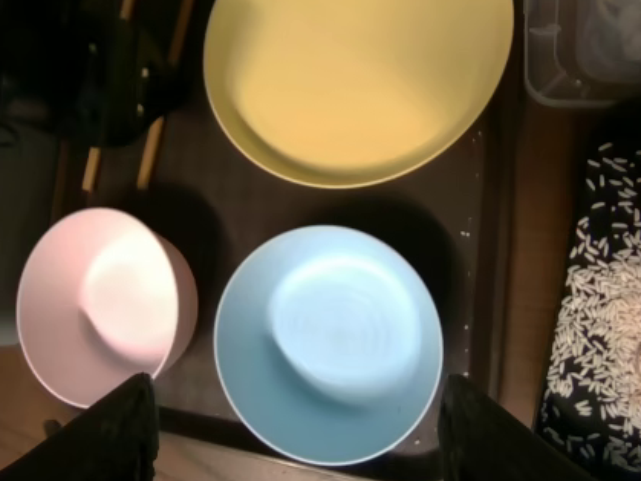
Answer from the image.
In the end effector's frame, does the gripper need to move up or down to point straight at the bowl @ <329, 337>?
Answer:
down
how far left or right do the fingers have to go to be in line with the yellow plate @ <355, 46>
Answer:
right: 38 mm
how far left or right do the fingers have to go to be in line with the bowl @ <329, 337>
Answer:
right: 21 mm
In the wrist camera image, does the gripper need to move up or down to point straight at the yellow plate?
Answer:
up
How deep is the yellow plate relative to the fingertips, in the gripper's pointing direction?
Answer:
260 mm
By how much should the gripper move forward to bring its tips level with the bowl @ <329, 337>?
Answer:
172 mm
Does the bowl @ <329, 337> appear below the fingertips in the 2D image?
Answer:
no
